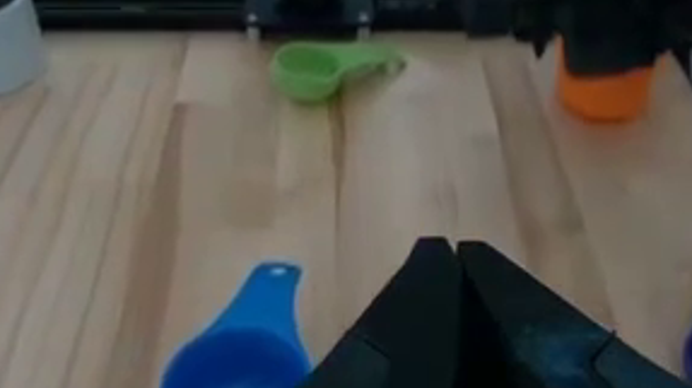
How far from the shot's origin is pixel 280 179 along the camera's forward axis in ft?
2.013

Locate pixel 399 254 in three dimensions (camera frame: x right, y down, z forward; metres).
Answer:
(0.039, 0.042, 0.558)

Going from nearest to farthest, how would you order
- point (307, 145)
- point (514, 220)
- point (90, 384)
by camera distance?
point (90, 384)
point (514, 220)
point (307, 145)

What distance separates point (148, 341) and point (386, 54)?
349 millimetres

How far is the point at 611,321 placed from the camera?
0.512m

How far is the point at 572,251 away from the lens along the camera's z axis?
557 millimetres

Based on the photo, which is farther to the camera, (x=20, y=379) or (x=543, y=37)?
(x=543, y=37)

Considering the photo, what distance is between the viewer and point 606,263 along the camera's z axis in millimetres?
550

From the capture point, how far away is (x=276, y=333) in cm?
45.0

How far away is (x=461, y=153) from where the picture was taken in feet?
2.097

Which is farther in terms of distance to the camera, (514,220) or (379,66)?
(379,66)

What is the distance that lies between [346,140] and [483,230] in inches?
5.69

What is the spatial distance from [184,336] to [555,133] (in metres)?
0.350

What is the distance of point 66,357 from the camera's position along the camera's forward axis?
495 mm

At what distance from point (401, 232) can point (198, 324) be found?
0.514ft

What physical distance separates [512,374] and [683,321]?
0.489m

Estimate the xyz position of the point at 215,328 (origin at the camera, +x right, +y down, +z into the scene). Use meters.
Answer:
(-0.072, 0.075, 0.450)

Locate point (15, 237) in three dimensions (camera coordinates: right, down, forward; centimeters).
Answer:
(-23.2, 3.0, 56.8)

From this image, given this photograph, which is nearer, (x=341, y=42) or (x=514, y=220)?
(x=514, y=220)

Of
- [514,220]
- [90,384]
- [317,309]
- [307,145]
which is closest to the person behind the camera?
[90,384]

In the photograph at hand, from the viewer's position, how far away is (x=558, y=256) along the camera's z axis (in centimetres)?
55.6

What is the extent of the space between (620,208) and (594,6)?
0.165 metres

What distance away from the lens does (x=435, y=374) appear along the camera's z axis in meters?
0.068
